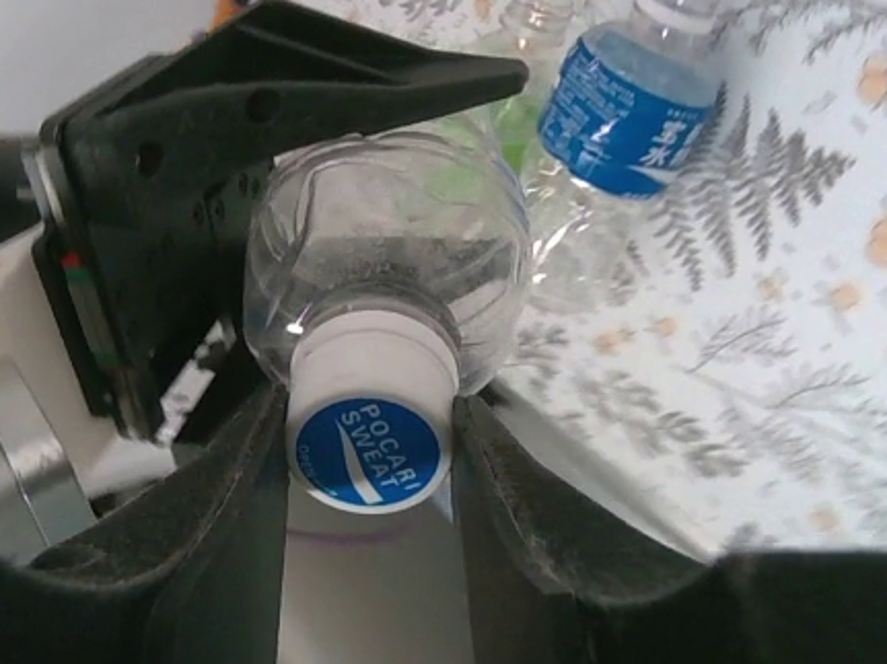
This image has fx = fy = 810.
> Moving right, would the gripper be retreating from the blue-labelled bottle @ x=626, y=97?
Nope
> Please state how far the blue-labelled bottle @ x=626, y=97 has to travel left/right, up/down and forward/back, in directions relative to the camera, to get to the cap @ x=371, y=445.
Left by 9.7 centimetres, down by 9.9 centimetres, back by 20.3 centimetres
